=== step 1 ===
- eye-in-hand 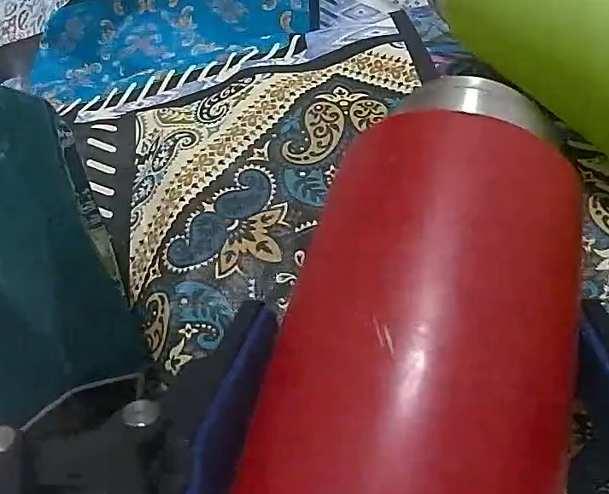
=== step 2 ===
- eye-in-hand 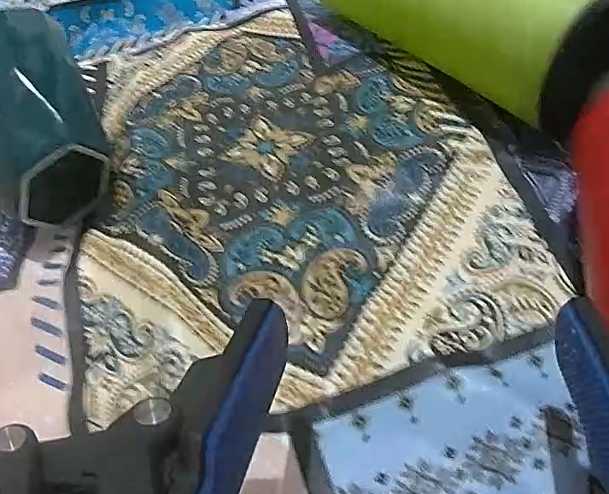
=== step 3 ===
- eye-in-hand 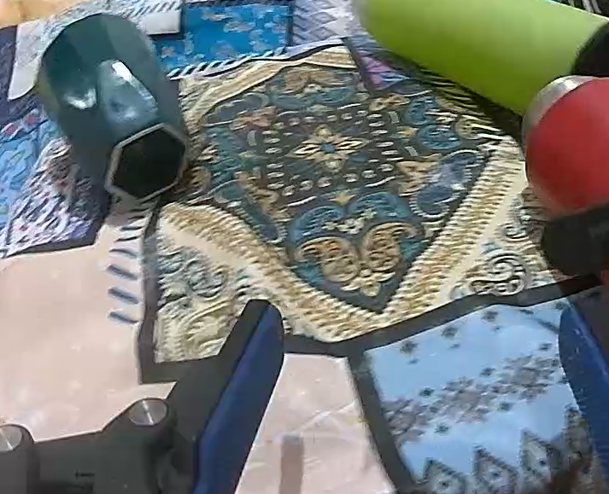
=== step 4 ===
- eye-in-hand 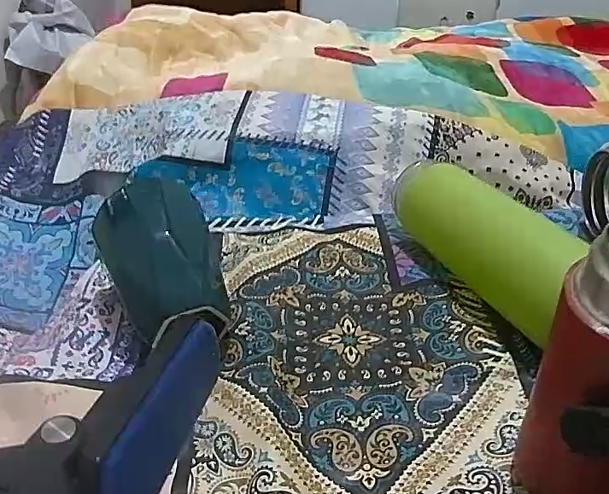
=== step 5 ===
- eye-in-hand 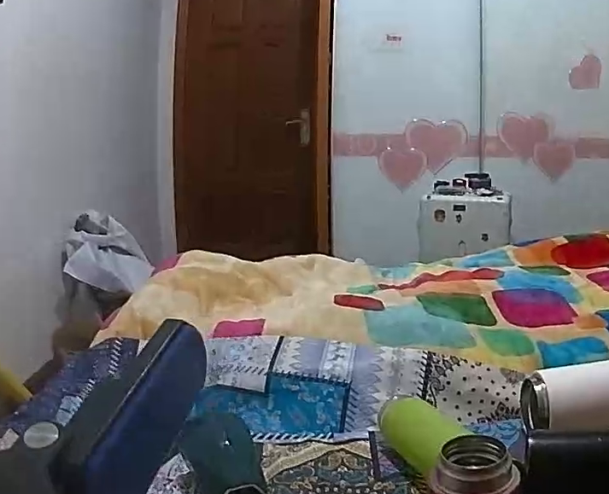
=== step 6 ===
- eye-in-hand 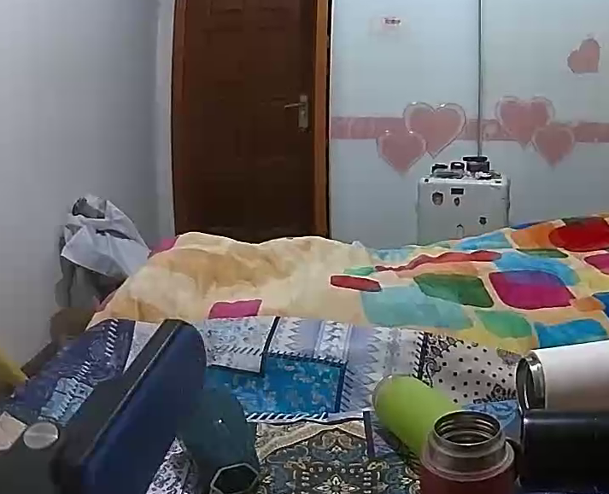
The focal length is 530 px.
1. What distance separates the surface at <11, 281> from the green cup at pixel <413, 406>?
1529 mm
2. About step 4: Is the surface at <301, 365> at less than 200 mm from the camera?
no
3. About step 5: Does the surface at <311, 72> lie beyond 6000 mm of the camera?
no
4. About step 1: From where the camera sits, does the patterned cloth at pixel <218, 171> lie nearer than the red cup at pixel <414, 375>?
no
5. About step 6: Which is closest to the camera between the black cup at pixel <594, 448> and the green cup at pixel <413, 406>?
the black cup
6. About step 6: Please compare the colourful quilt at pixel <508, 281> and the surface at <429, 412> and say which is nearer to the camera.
the surface at <429, 412>
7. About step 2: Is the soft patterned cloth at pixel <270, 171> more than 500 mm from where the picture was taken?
no
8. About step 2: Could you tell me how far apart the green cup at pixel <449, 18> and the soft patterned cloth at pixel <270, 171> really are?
97 mm
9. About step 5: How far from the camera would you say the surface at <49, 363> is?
1758 mm
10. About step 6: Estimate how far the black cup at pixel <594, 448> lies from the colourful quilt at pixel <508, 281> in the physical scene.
654 mm
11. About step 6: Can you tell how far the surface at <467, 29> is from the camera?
2153 mm
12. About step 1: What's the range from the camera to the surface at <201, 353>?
141 mm
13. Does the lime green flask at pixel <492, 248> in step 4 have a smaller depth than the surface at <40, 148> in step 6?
yes
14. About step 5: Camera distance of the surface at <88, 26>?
1982 mm
